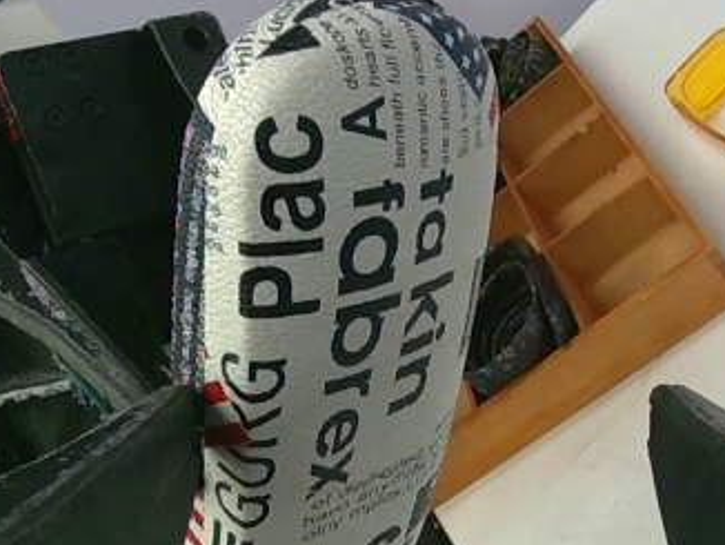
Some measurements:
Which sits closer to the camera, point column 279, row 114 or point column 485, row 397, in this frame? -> Point column 279, row 114
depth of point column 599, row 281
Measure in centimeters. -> 57.4 cm
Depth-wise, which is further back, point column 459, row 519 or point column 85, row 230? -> Point column 459, row 519
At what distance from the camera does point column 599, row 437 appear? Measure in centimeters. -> 50.5 cm
